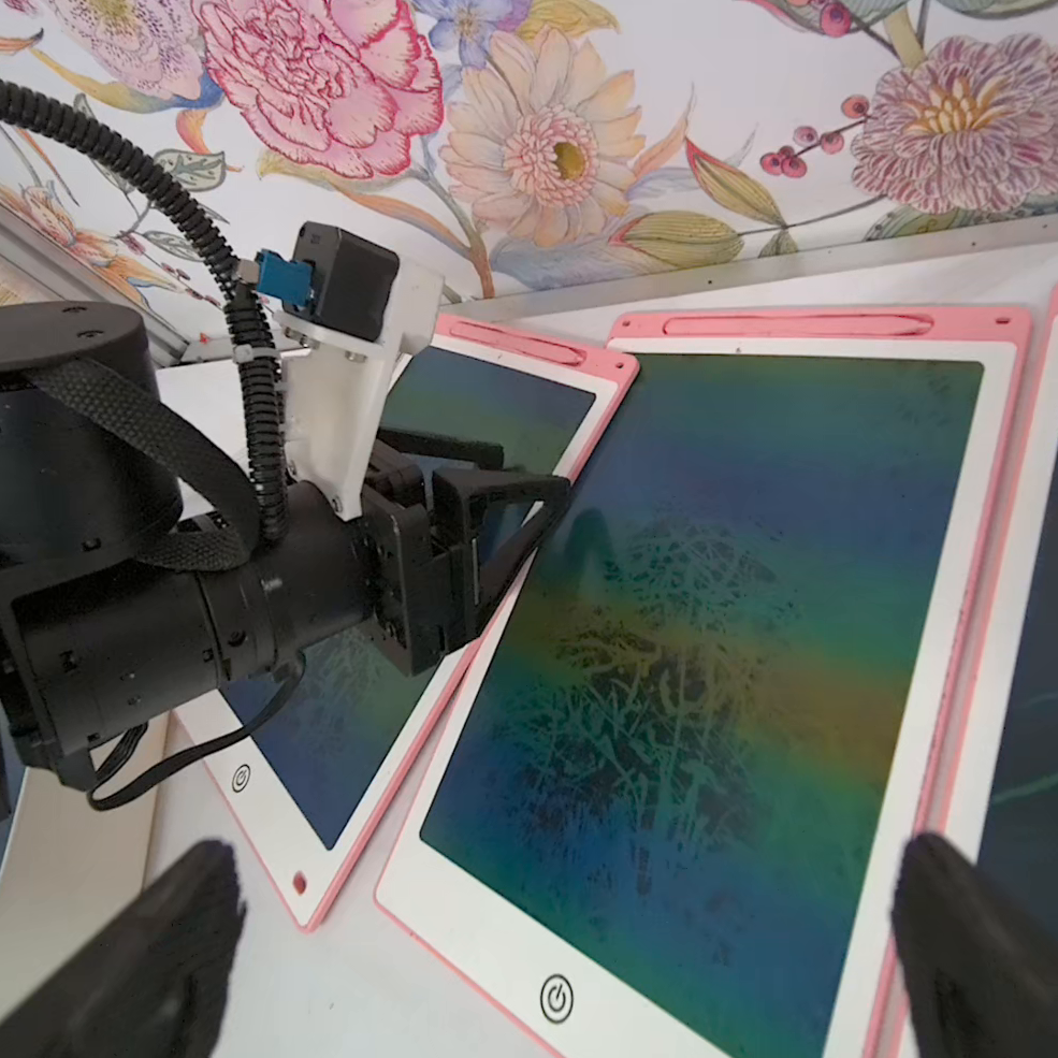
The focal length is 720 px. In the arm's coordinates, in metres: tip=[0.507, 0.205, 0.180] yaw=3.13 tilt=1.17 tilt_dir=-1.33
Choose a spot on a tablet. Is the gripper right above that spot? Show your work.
Tablet: at (665, 809)
Spot straight below the gripper: (847, 987)
Gap right in the picture ≈ -0.052 m
Gap up in the picture ≈ 0.051 m
Picture right, in the arm's axes = (cos(yaw), sin(yaw)) = (cos(3.13), sin(3.13)) = (-1.000, 0.012)
Picture up, in the arm's axes = (-sin(yaw), cos(yaw)) = (-0.012, -1.000)
Move = gap right × picture right + gap up × picture up = -0.052 × (-1.000, 0.012) + 0.051 × (-0.012, -1.000) = (0.051, -0.052) m
Goal = tip + move = (0.507, 0.205) + (0.051, -0.052) = (0.558, 0.153) m
Length of the move = √(0.051² + (-0.052)²) = 0.073 m
Lined up (within 0.02 m)? 0.073 ≥ 0.02, so no
